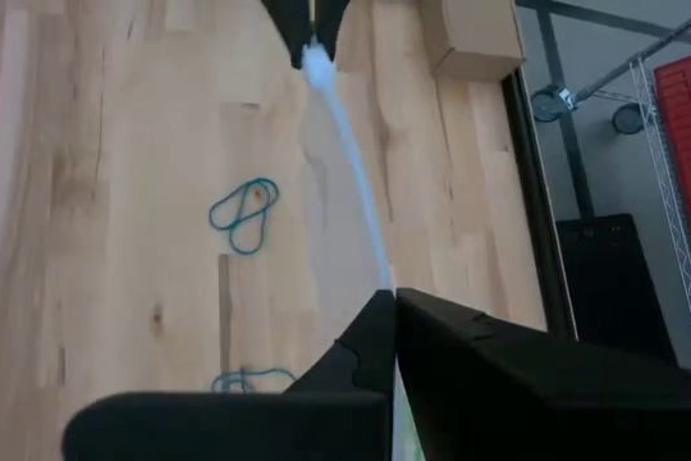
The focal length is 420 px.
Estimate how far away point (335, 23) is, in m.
0.154
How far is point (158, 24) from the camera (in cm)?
41.5
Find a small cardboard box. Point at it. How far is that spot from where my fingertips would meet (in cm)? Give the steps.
Where the fingertips would meet: pixel (393, 303), depth ≈ 10.9 cm
Small cardboard box: pixel (470, 26), depth ≈ 48.5 cm
Forward = object depth - fingertip depth = 48.5 - 10.9 = 37.6 cm
Right of the fingertips ≈ 12.7 cm
Down from the fingertips ≈ -26.1 cm
Distance = √(forward² + right² + down²) = √(37.6² + 12.7² + (-26.1)²) = 47.5 cm
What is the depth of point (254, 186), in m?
0.406
